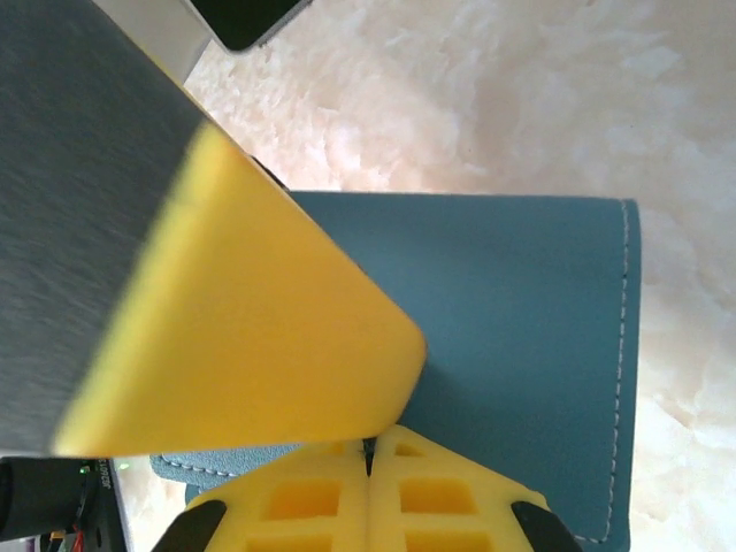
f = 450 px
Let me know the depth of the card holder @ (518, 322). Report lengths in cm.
9.7

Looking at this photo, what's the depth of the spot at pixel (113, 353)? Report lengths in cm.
4.2

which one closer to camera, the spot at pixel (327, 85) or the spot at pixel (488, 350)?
spot at pixel (488, 350)

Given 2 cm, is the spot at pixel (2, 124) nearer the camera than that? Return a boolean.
False

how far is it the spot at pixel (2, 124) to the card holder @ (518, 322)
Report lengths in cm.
8.9

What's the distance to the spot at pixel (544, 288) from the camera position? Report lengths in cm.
9.8

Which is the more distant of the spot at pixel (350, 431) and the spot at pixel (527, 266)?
spot at pixel (527, 266)

